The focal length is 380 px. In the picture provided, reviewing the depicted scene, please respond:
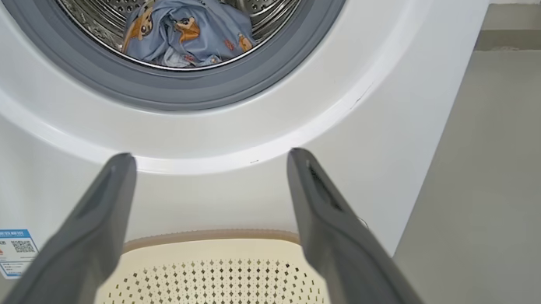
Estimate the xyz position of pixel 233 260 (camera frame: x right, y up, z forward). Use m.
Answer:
(-0.048, -0.136, 0.501)

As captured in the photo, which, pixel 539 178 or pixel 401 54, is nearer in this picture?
pixel 401 54

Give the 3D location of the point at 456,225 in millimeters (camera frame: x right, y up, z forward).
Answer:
(301, -117, 689)

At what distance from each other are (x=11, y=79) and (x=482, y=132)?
0.917 metres

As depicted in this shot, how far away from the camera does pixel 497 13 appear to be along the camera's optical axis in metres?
1.367

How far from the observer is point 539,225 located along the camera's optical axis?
2.294ft

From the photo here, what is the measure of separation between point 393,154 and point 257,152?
156 mm

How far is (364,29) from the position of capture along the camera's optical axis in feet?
1.215

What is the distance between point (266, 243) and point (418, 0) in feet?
1.044

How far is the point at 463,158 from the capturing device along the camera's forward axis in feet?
2.727

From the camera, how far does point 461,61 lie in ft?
1.285

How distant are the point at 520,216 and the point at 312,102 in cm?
50.3

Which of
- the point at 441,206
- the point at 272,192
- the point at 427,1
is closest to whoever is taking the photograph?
the point at 427,1

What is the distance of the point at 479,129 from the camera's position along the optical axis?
0.917m

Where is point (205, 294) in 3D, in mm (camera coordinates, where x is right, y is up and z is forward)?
(-88, -187, 527)

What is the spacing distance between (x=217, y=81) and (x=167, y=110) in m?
0.064

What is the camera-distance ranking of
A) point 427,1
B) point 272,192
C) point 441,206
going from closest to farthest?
point 427,1, point 272,192, point 441,206

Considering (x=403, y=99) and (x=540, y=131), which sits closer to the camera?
(x=403, y=99)

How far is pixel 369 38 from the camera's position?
1.236ft

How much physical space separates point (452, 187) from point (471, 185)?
3.7 centimetres

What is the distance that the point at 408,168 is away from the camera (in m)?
0.482

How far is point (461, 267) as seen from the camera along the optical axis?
62.6cm

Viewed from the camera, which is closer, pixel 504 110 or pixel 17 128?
pixel 17 128
